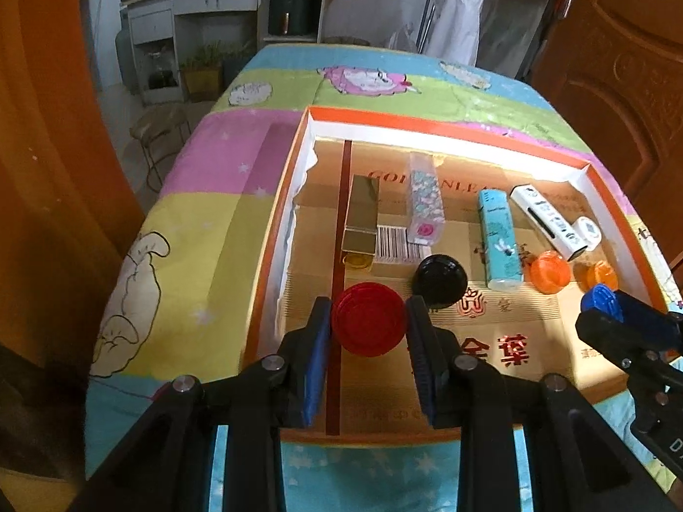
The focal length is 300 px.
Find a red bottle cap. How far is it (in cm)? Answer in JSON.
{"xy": [367, 317], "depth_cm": 11.2}
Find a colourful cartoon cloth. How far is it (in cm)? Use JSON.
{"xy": [176, 313], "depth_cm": 13.4}
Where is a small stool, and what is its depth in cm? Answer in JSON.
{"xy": [160, 120], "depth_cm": 88.6}
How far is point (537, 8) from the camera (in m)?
0.843
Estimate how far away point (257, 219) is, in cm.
18.6
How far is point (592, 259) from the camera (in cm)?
20.5
